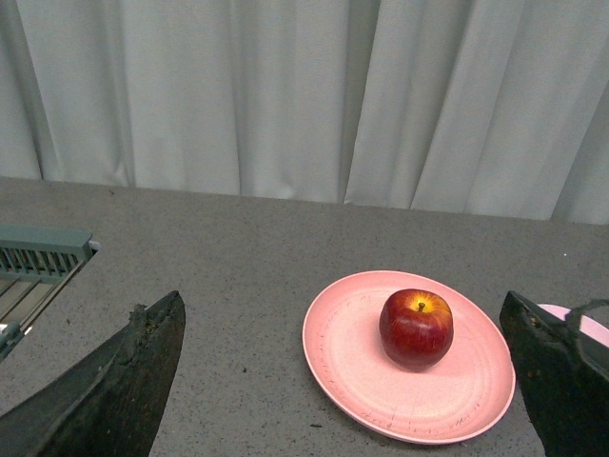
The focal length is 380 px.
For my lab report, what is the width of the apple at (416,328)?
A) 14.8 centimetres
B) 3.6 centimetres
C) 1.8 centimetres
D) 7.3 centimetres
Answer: D)
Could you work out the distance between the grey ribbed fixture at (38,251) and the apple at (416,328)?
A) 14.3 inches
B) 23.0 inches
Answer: B)
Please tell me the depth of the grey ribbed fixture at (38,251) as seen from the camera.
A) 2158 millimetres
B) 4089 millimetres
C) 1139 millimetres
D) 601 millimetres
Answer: D)
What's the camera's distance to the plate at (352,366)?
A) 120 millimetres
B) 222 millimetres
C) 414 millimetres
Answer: C)
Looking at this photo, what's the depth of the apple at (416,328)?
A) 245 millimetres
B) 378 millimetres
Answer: B)
